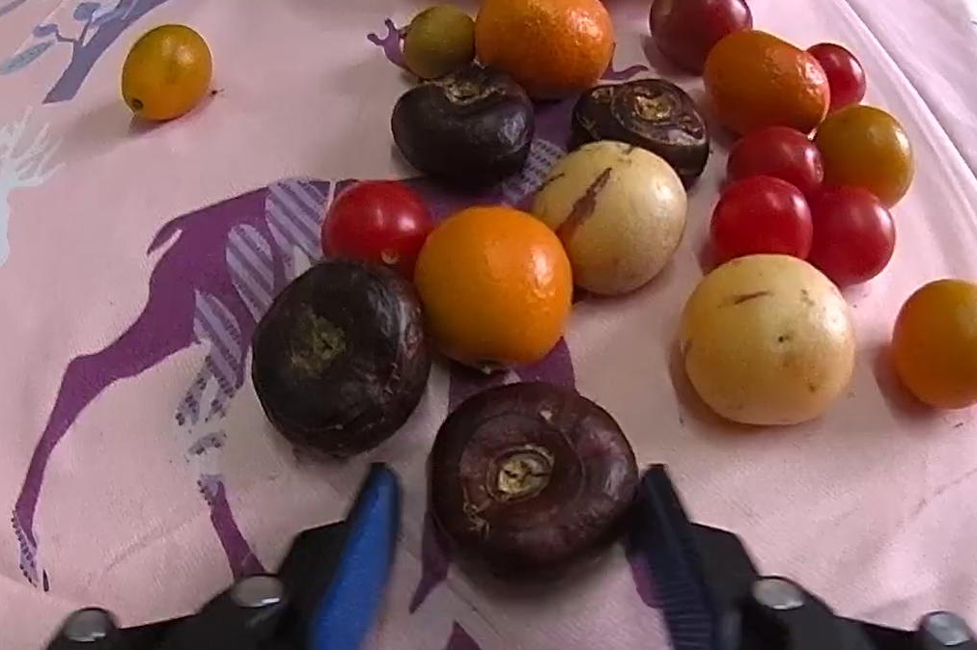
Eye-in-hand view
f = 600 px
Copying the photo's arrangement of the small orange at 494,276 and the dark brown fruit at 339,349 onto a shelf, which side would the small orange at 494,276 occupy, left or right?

right

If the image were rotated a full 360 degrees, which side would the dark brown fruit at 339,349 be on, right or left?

left

